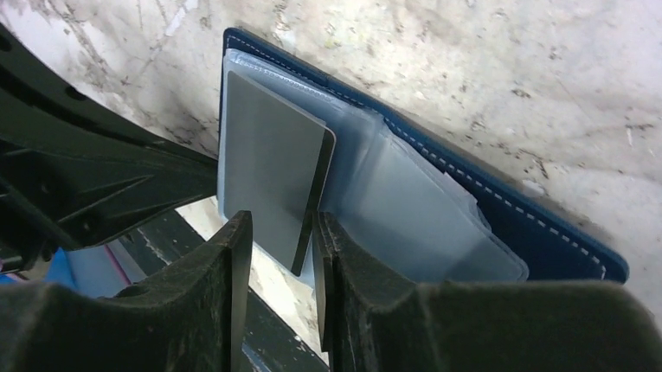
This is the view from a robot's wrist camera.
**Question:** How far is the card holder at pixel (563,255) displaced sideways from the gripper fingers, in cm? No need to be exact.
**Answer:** Right by 8cm

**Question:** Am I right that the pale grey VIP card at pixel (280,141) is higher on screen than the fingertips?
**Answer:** Yes

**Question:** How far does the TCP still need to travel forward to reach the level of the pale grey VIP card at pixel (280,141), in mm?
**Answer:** 22mm

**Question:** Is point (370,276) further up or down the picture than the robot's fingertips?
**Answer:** Down

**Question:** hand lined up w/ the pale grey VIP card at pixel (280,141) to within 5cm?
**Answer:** Yes

